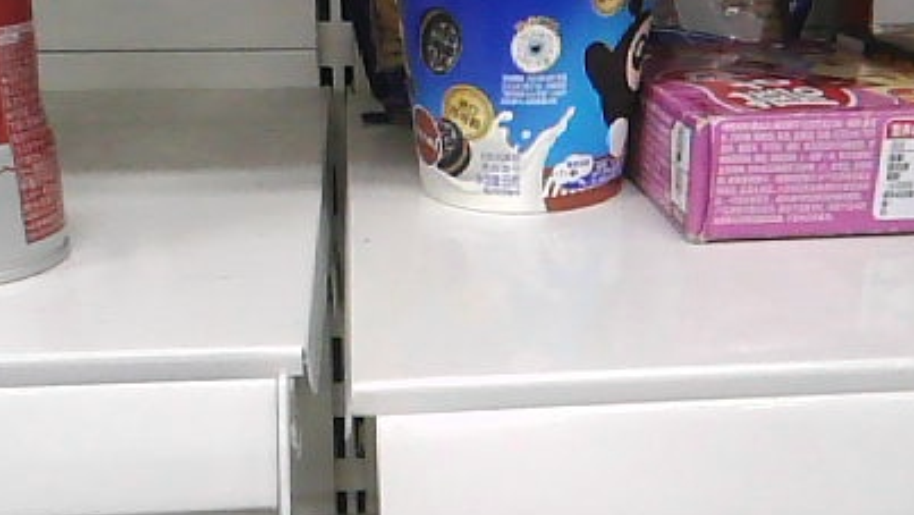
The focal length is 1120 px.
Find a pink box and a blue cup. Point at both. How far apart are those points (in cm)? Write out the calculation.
Pink box: at (826, 141), depth ≈ 29.9 cm
Blue cup: at (529, 14), depth ≈ 31.6 cm
Offset across the image ≈ 8.7 cm
Depth offset = 31.6 - 29.9 = 1.7 cm
Straight-line distance = sqrt(offset across the image^2 + depth offset^2) = sqrt(8.7^2 + 1.7^2) = 8.9 cm
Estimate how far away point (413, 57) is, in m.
0.347
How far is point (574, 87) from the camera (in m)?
0.328
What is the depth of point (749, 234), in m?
0.309
